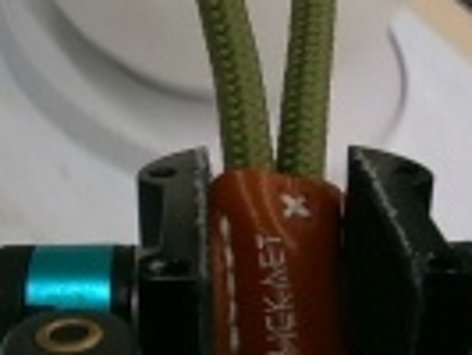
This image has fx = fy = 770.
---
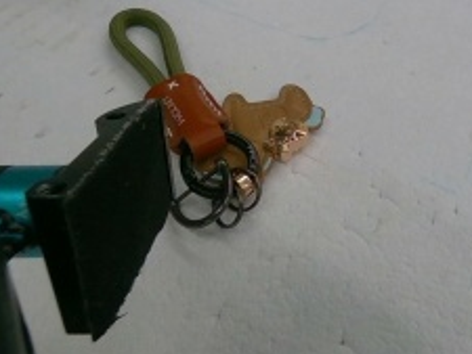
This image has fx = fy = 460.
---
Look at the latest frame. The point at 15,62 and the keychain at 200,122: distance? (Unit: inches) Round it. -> 4
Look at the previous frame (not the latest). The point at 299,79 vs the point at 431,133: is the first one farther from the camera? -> nope
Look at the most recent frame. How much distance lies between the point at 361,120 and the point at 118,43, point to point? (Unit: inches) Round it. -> 5
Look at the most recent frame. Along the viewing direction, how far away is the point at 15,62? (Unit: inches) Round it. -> 8
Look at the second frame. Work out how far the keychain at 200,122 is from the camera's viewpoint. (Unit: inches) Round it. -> 7
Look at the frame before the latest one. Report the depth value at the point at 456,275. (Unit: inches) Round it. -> 3
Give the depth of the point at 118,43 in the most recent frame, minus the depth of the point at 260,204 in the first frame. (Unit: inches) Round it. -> 4
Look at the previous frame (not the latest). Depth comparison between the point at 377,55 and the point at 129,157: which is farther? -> point at 377,55
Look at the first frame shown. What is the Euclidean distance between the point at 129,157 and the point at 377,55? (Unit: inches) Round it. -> 5
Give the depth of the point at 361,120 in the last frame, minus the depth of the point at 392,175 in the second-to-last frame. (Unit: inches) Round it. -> 3
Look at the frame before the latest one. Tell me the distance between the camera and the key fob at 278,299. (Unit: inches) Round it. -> 4
